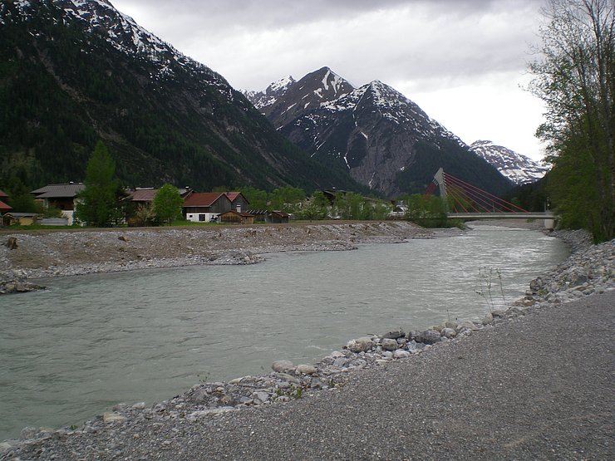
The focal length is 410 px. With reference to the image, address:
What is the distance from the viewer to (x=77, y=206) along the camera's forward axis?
47062mm

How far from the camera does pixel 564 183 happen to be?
37594 mm

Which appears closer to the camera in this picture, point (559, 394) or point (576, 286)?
point (559, 394)

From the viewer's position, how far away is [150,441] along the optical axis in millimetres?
5328

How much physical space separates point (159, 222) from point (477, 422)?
5376cm

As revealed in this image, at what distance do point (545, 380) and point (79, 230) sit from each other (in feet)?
129

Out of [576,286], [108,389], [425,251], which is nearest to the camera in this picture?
[108,389]

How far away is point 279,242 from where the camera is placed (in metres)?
51.0

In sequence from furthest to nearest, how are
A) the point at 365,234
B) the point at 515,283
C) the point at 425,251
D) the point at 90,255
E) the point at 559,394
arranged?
the point at 365,234, the point at 425,251, the point at 90,255, the point at 515,283, the point at 559,394

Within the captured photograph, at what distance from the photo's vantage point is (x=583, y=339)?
7652 millimetres

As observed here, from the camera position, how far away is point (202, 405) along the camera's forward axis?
691 cm

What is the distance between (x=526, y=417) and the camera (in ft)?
16.3

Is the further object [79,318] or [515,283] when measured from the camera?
[515,283]

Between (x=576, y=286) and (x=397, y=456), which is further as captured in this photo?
(x=576, y=286)

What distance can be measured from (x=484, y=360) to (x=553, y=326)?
102 inches

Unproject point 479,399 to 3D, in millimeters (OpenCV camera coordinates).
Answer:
(2359, 2308, 5637)

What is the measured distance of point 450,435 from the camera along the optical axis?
15.5 feet

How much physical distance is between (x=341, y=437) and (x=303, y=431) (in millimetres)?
522

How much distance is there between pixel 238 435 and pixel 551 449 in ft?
11.6

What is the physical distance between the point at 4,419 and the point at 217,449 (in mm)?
5006

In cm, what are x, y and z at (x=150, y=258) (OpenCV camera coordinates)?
(-1333, 240, 3506)

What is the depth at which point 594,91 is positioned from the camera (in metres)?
22.4

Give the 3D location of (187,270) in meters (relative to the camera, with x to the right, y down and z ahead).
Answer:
(-8.87, 2.95, 30.44)
